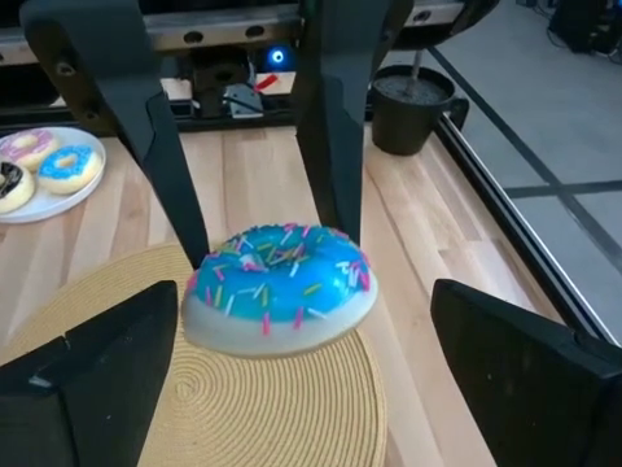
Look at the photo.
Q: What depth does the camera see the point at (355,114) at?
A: 12.2 cm
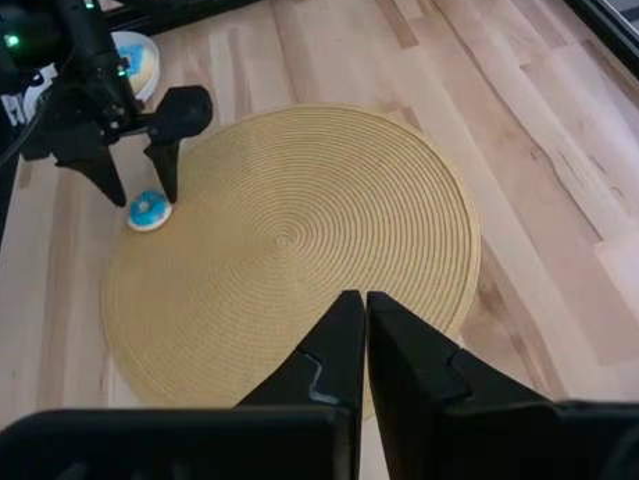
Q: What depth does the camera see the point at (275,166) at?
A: 49.5 cm
